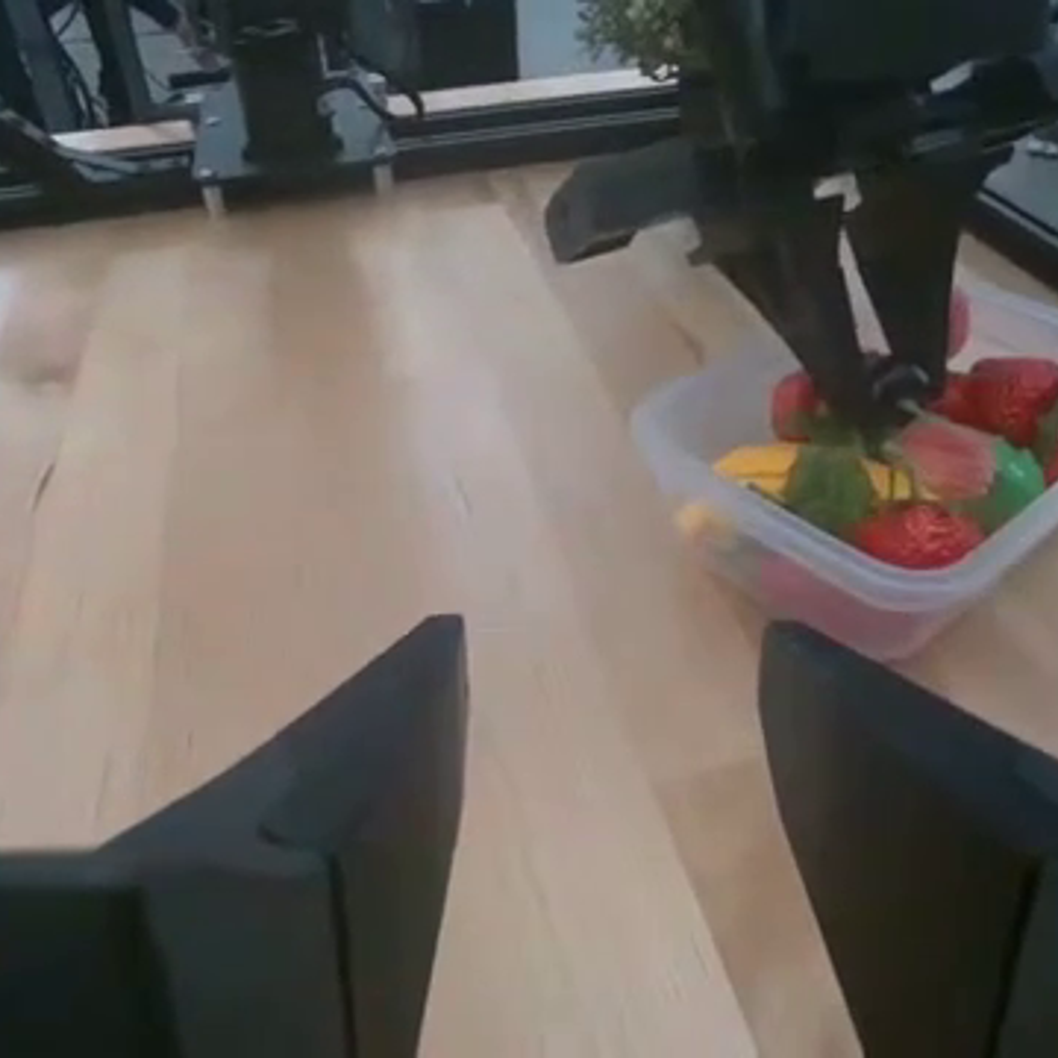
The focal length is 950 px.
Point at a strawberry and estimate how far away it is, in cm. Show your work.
Pixel: (921, 539)
Opposite edges: (853, 536), (983, 536)
Apparent size = 983 - 853 = 130 px
Actual size ≈ 3.5 cm
Distance = focal length · actual size / apparent size = 950 · 3.5 / 130 = 25.6 cm
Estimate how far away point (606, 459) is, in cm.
38.2
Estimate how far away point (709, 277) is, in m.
0.505
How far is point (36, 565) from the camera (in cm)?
34.8
